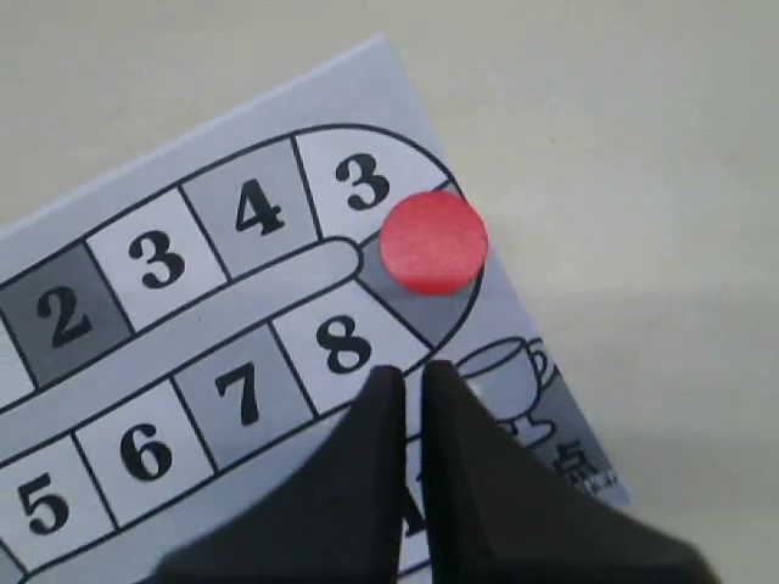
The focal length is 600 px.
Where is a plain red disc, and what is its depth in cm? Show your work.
Location: (435, 243)
Endpoints: (399, 203), (466, 283)
Size in the image = sqrt((466 - 399)^2 + (283 - 203)^2) = 104 px
True size: about 3.3 cm
Depth = focal length * true size / size in the image = 600 * 3.3 / 104 = 19.0 cm
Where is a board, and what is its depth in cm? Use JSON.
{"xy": [158, 262], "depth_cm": 24.7}
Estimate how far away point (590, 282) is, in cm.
23.5
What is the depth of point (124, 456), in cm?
24.5
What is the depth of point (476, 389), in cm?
23.7
